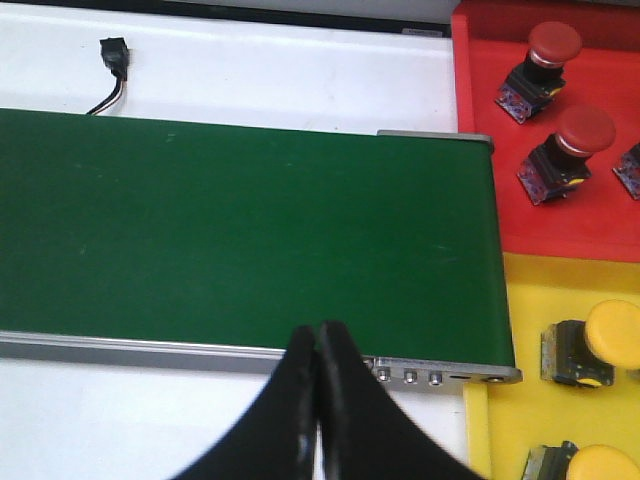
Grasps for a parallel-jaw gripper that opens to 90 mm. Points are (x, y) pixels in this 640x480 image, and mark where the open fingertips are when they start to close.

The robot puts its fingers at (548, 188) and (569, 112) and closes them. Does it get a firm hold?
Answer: Yes

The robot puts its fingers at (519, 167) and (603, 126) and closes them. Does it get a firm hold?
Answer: Yes

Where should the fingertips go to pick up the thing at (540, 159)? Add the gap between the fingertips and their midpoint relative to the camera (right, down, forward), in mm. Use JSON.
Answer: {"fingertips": [[529, 130], [604, 177]], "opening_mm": 60, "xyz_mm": [178, -54, 353]}

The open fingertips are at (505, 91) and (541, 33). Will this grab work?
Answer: Yes

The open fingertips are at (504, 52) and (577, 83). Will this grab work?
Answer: Yes

